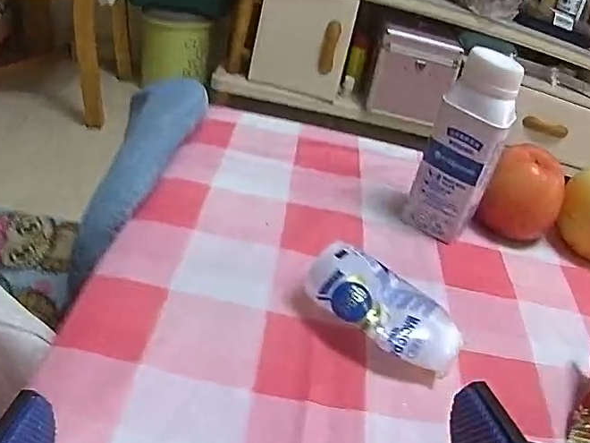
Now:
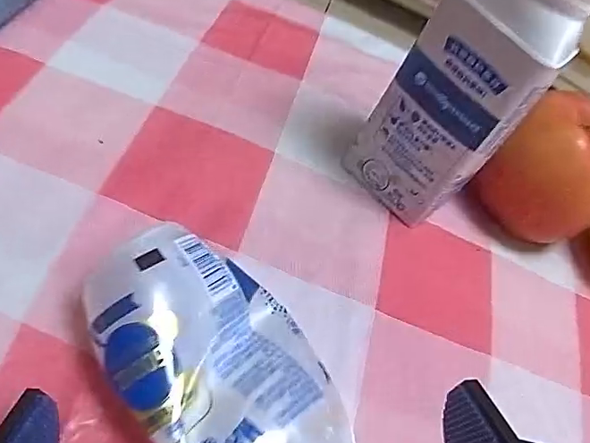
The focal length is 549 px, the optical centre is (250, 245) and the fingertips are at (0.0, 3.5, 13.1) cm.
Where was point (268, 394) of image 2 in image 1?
[413, 307]
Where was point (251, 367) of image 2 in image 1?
[400, 300]
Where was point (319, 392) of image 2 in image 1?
[436, 307]
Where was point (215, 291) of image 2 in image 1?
[374, 267]
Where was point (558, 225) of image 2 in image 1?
[535, 224]
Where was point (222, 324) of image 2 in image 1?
[380, 282]
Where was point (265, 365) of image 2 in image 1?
[407, 298]
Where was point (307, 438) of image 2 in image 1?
[441, 323]
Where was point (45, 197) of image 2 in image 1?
[250, 252]
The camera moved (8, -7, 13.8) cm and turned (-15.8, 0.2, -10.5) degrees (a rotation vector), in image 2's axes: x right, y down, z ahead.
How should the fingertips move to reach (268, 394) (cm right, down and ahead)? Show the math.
Match in image 1: (413, 307)
Lens distortion: small
Without the rotation = (413, 307) rotated by (15.8, -0.2, 10.5) degrees = (411, 184)
Parallax in y = 184 - 394 = -210 px
Pixels from centre = 184 - 245 = -61 px
Depth = (focal length * move down - pixels from centre * move ahead) / parallax = (549 * (-7) - (-61) * 13.8) / (-210) = (-3843 - (-841.8)) / (-210) = -3001.2 / (-210) = 14.3 cm
Right of the camera = (x - centre x) * depth / focal length = (268 - 250) * 14.3 / 549 = 0.5 cm
Down from the camera = (y - centre y) * depth / focal length = (394 - 245) * 14.3 / 549 = 3.9 cm
From the fingertips = (right, down, depth) - fingertips = (0.5, 3.9, 14.3) - (0.0, 3.5, 13.1) = (0.5, 0.4, 1.2) cm
Between the fingers? maybe
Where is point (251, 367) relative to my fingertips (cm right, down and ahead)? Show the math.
Match in image 1: (400, 300)
Lens distortion: small
Without the rotation = (400, 300) rotated by (15.8, -0.2, 10.5) degrees = (400, 175)
Parallax in y = 175 - 367 = -192 px
Pixels from centre = 175 - 245 = -70 px
Depth = (focal length * move down - pixels from centre * move ahead) / parallax = (549 * (-7) - (-70) * 13.8) / (-192) = (-3843 - (-966)) / (-192) = -2877 / (-192) = 15.0 cm
Right of the camera = (x - centre x) * depth / focal length = (251 - 250) * 15.0 / 549 = 0.0 cm
Down from the camera = (y - centre y) * depth / focal length = (367 - 245) * 15.0 / 549 = 3.3 cm
From the fingertips = (right, down, depth) - fingertips = (0.0, 3.3, 15.0) - (0.0, 3.5, 13.1) = (0.0, -0.2, 1.9) cm
Between the fingers? no
